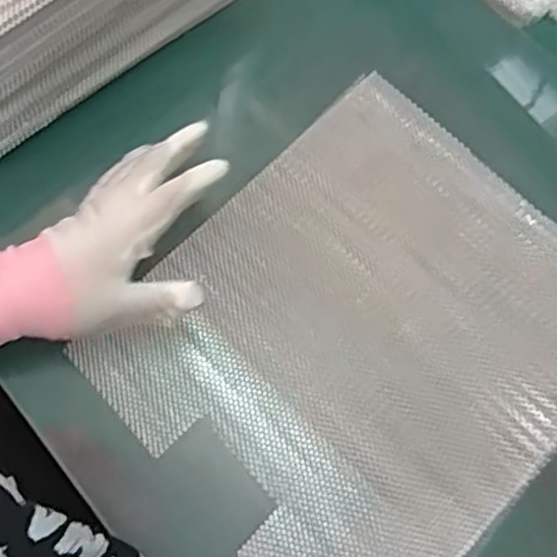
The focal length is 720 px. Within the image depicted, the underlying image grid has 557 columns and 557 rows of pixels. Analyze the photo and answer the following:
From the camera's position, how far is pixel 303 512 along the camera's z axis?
1.651ft

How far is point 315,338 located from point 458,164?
0.180 m

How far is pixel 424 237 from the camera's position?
56.3 cm

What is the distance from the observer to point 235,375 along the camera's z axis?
51.7 cm

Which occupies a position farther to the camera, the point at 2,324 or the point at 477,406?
the point at 477,406

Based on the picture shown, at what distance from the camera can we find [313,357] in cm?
53.1

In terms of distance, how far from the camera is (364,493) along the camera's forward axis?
0.511 meters

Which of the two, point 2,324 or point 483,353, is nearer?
point 2,324

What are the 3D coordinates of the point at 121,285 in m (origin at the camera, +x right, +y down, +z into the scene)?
(-0.097, 0.004, 0.438)

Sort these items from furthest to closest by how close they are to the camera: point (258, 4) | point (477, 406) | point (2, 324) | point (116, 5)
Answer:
1. point (258, 4)
2. point (477, 406)
3. point (116, 5)
4. point (2, 324)

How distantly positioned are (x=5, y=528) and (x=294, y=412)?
222mm

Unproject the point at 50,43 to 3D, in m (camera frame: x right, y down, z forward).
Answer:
(-0.154, -0.158, 0.457)

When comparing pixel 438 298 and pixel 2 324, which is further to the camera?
pixel 438 298

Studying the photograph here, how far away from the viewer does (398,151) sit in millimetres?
576

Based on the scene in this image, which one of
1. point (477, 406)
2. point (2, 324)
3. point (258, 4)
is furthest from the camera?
point (258, 4)

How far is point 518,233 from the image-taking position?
563 mm

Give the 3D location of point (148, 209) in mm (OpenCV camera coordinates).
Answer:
(-81, -43, 441)

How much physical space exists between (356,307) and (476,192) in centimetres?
13.1

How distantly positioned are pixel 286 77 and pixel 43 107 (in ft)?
1.730

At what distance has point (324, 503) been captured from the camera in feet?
1.661

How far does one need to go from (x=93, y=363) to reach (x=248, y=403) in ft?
0.364

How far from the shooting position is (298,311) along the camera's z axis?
538mm

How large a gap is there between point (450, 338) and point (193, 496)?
0.806ft
